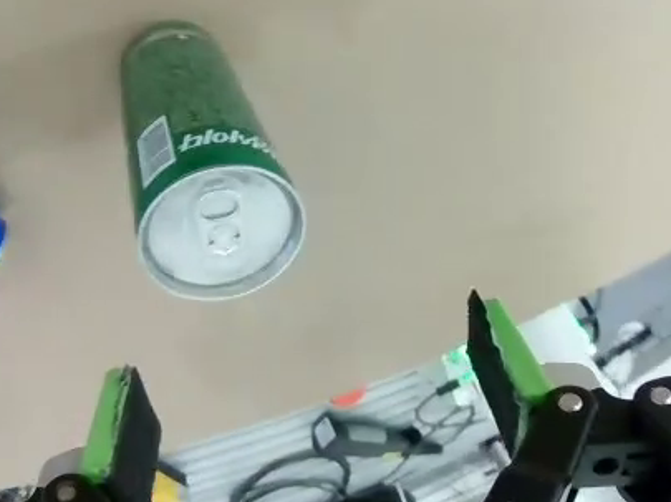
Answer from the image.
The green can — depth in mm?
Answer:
168 millimeters
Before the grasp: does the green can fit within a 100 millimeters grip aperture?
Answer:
yes
